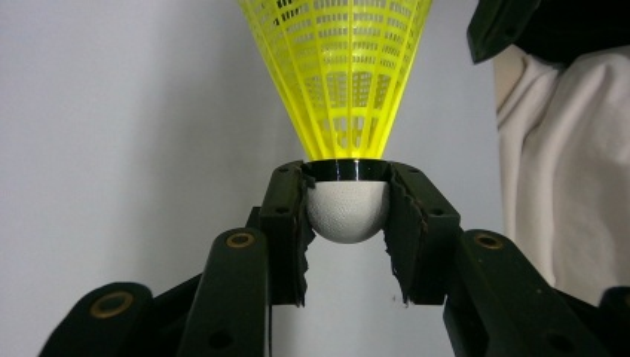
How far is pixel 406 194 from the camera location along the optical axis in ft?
0.265

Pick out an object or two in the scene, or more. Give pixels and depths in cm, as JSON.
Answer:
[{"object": "yellow skirt", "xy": [346, 73], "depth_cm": 7.5}]

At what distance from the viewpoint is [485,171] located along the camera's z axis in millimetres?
212

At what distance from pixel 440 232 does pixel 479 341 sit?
0.072 feet

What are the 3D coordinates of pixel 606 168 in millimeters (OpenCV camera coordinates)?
(196, -7, 215)

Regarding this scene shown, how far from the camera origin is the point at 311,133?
8.0cm

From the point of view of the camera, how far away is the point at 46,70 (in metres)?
0.210

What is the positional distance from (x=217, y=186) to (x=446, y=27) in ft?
0.647

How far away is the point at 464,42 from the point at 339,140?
20.7 cm

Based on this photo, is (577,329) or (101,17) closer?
(577,329)

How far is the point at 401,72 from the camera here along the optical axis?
0.262ft

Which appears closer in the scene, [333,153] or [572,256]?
[333,153]

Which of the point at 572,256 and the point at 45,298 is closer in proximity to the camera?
the point at 45,298

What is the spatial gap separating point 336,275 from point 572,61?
0.309 metres

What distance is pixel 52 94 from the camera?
0.679 ft

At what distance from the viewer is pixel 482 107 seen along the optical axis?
22.2 centimetres

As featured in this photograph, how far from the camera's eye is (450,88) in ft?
0.734

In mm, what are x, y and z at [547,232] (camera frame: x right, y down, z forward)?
(167, 39, 230)
